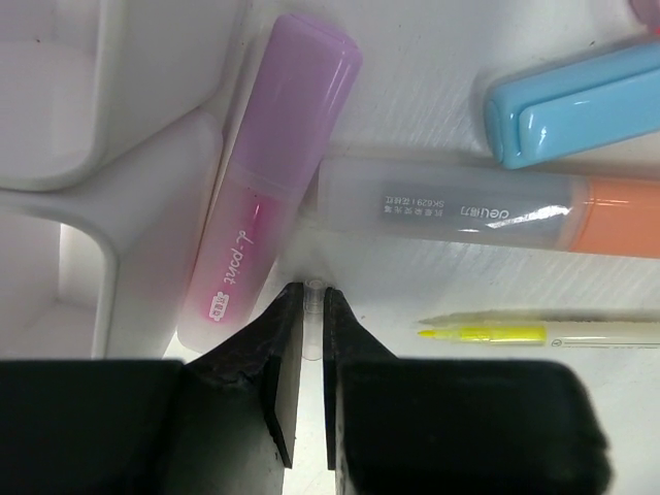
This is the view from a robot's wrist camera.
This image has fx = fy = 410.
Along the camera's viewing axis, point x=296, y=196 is 11.9cm out.
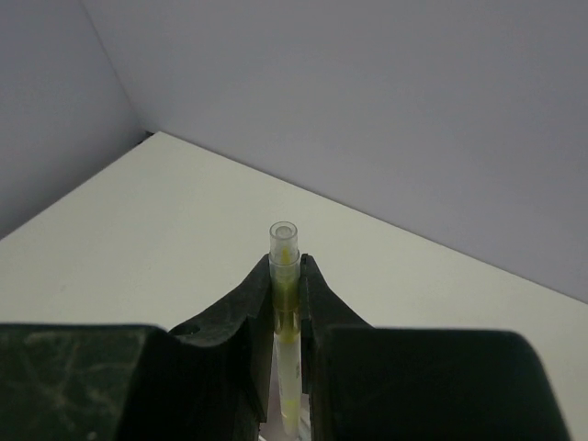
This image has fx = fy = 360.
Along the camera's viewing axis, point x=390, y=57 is 29.9cm out.
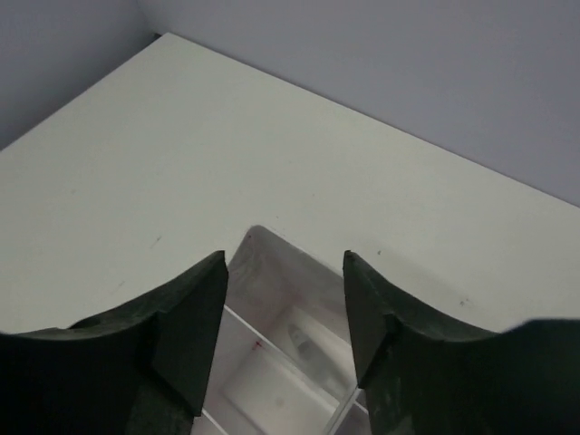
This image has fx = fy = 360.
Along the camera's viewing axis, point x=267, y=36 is 43.5cm out.
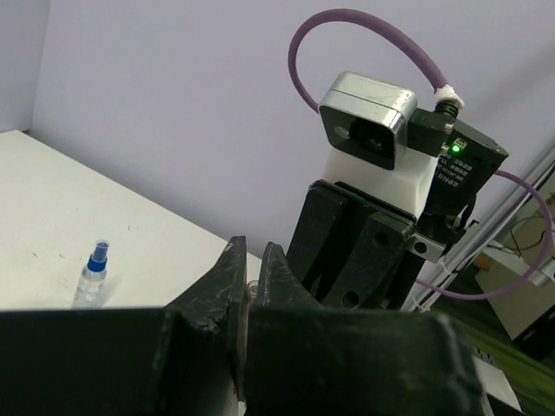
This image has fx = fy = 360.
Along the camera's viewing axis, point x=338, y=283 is 18.3cm out.
